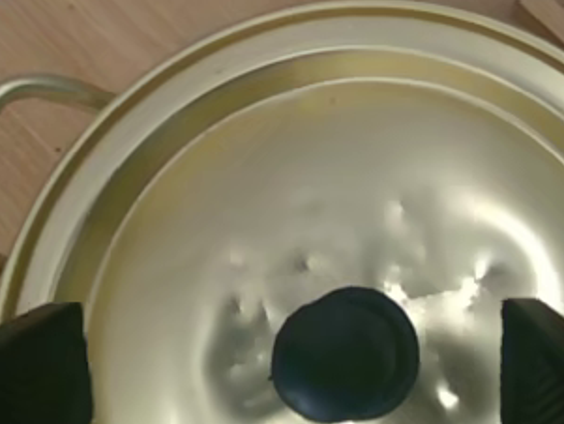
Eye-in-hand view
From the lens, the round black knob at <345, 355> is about 137 mm away.
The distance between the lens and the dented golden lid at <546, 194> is 162 mm.
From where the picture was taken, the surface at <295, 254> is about 170 mm away.
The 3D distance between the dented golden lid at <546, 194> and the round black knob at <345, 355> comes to 62 mm.
